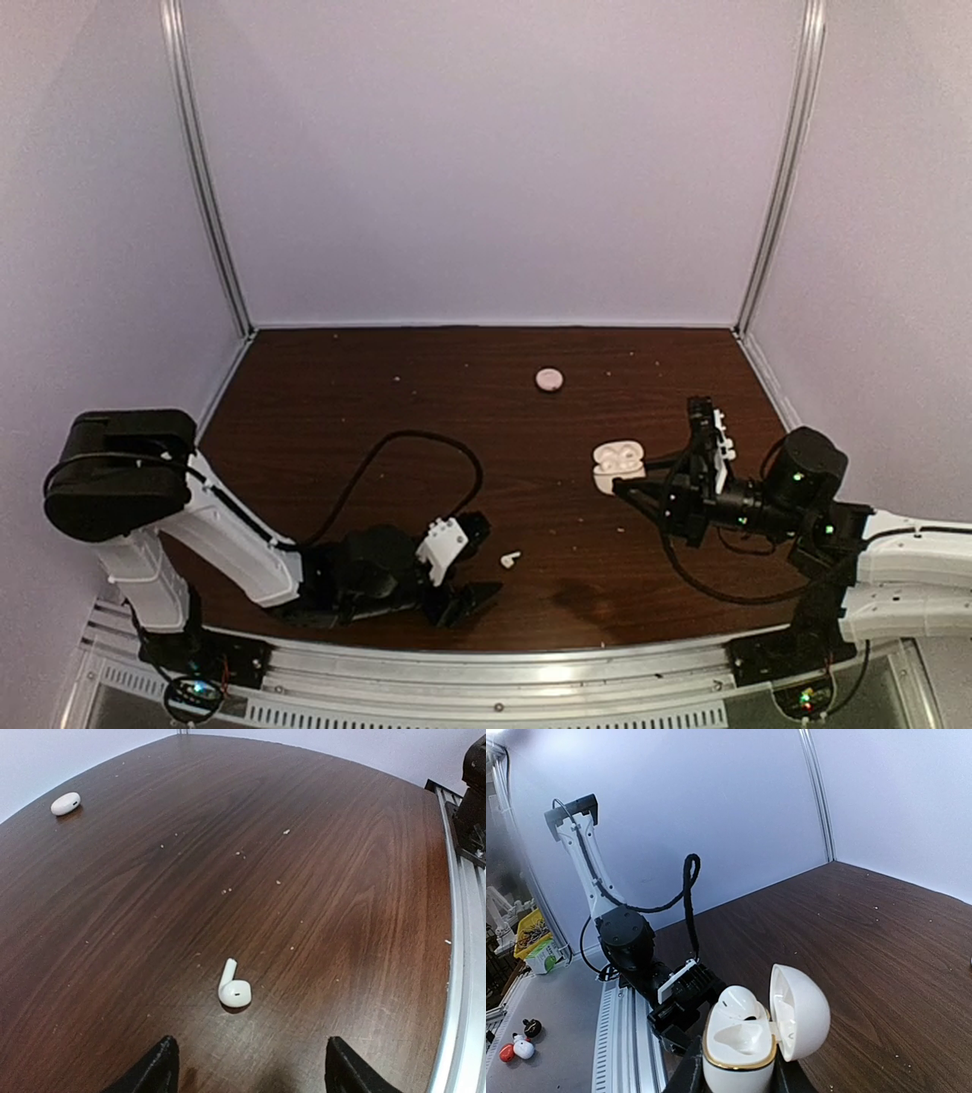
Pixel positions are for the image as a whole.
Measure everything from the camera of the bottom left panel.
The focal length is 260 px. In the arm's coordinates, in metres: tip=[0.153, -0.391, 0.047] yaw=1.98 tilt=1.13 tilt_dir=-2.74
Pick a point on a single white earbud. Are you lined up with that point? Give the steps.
Single white earbud: pixel (234, 987)
Where the gripper would land if it went straight down: (250, 1063)
Offset right in the picture ≈ -0.010 m
Offset up in the picture ≈ 0.040 m
Picture right, in the arm's axes = (cos(yaw), sin(yaw)) = (cos(1.98), sin(1.98)) = (-0.398, 0.917)
Picture up, in the arm's axes = (-sin(yaw), cos(yaw)) = (-0.917, -0.398)
Move = offset right × picture right + offset up × picture up = -0.010 × (-0.398, 0.917) + 0.040 × (-0.917, -0.398) = (-0.033, -0.025) m
Target = tip + move = (0.153, -0.391) + (-0.033, -0.025) = (0.120, -0.416) m
Distance to move = √((-0.033)² + (-0.025)²) = 0.041 m
Lined up (within 0.02 m)? 0.041 ≥ 0.02, so no
